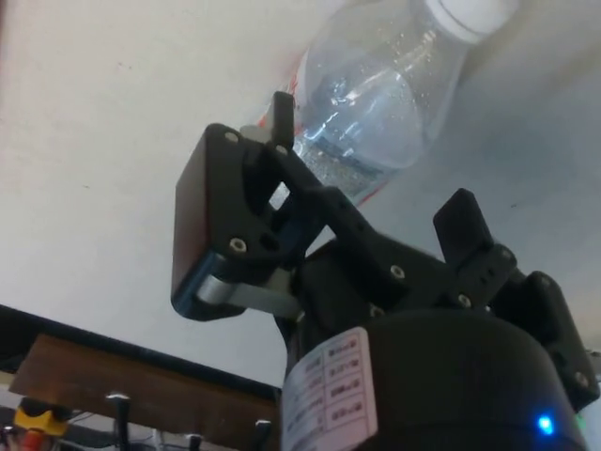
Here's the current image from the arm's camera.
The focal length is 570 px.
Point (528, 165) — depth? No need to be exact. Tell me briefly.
That's 13 in.
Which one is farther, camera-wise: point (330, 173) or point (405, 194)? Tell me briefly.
The more distant is point (405, 194).
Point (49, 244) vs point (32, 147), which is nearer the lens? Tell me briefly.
Should be point (32, 147).
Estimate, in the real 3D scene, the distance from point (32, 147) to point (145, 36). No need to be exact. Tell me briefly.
Looks like 5 in.
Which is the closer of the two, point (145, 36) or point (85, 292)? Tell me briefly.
Point (145, 36) sits closer.
